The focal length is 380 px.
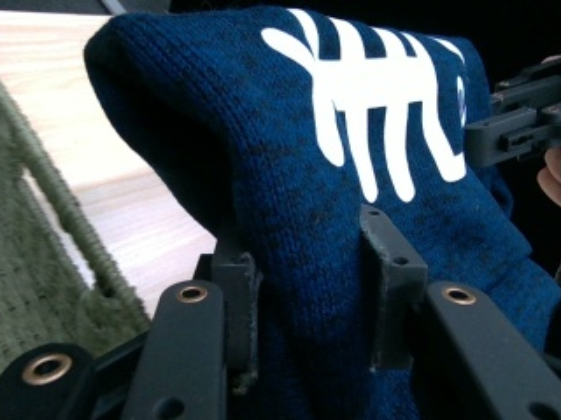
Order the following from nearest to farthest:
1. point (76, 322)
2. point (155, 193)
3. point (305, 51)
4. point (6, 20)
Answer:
point (305, 51)
point (76, 322)
point (155, 193)
point (6, 20)

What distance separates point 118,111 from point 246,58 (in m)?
0.033

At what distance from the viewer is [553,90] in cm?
22.5

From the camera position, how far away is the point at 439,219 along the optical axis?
0.142m

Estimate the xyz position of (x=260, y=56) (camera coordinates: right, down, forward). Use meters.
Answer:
(-0.004, -0.034, 0.083)

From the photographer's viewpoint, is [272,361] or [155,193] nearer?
[272,361]

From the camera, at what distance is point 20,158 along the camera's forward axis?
0.184 metres

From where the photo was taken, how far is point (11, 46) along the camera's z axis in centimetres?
35.1

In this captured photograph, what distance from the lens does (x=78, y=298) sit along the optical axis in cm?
20.0

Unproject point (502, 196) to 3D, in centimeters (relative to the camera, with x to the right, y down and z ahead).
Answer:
(12.8, -0.8, 22.4)

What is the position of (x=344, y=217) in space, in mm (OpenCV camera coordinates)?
(14, 2, 84)

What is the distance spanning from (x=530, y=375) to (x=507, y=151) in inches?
6.66

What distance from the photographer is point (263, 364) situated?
3.14 inches

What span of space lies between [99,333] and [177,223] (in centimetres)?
14.9

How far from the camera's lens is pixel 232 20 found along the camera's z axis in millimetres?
84

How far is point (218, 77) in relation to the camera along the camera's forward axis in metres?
0.072

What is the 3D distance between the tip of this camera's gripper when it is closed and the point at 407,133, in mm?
52

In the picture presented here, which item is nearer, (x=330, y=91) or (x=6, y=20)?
(x=330, y=91)

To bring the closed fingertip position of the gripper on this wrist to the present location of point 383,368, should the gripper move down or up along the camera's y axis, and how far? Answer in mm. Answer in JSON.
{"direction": "down", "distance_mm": 27}

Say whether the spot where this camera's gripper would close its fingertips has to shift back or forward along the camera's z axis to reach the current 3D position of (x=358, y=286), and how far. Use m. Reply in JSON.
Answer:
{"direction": "back", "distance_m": 0.031}

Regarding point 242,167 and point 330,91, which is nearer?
point 242,167

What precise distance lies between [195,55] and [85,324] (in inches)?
7.43

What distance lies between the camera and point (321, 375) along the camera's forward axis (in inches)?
3.09

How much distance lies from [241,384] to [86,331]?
0.560ft

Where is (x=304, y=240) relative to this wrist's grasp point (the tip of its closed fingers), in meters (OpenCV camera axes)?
(-0.002, 0.000, -0.037)

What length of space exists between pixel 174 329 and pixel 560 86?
26.1 cm

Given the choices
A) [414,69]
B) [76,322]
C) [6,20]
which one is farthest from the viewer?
[6,20]
